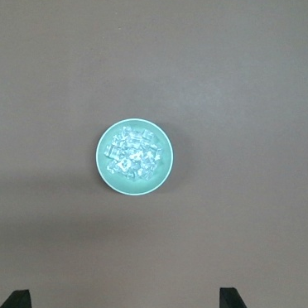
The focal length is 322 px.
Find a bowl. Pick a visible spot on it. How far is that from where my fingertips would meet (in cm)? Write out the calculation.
Where the fingertips would meet: pixel (125, 294), depth ≈ 16.4 cm
Bowl: pixel (166, 172), depth ≈ 57.5 cm
Ahead = object depth − fingertip depth = 57.5 − 16.4 = 41.1 cm
Right of the fingertips ≈ 4.7 cm
Down from the fingertips ≈ -6.9 cm
Distance = √(ahead² + right² + down²) = √(41.1² + 4.7² + (-6.9)²) = 41.9 cm
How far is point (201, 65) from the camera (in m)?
0.589
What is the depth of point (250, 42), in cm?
58.4
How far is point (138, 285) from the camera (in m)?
0.653
